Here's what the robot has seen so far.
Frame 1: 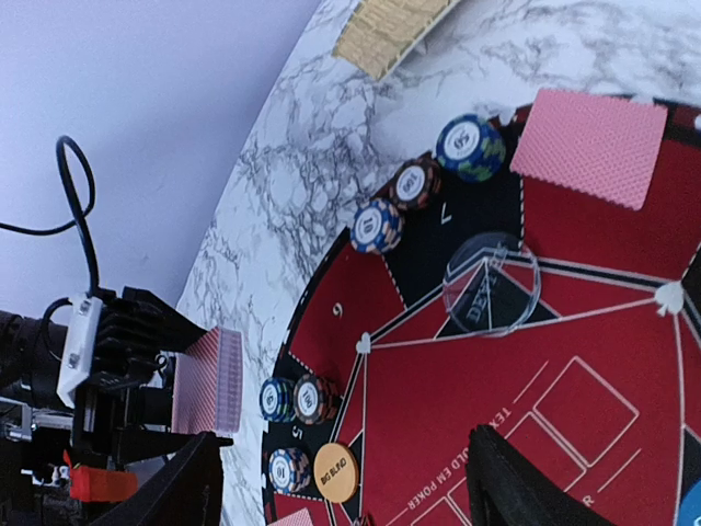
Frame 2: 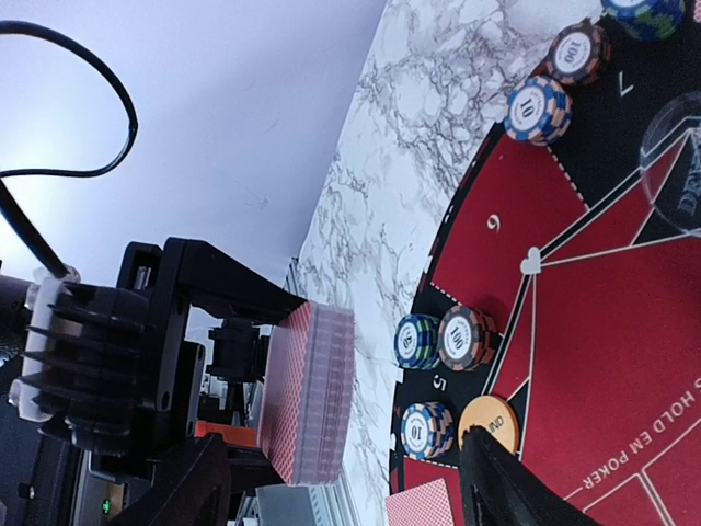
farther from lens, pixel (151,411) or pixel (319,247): pixel (319,247)
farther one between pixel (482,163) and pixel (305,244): pixel (305,244)
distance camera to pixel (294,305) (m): 0.157
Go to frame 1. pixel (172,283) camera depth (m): 0.688
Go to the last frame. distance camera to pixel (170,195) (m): 0.610
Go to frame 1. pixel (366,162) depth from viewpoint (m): 0.332
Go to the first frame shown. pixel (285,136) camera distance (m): 0.478
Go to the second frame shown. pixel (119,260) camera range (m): 0.663
